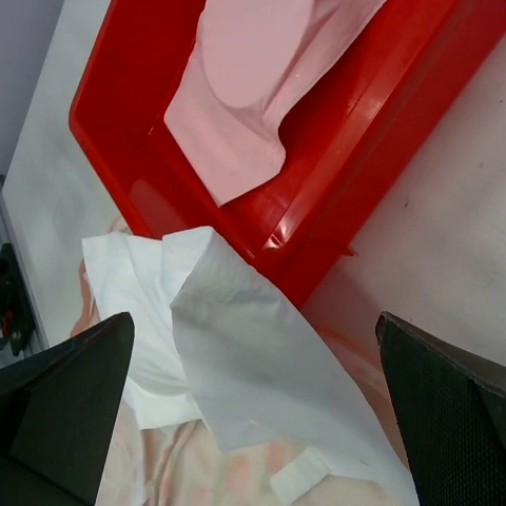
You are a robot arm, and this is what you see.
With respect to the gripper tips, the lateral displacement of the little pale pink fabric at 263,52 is 0.5 cm to the right.
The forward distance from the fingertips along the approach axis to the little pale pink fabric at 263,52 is 19.2 cm.
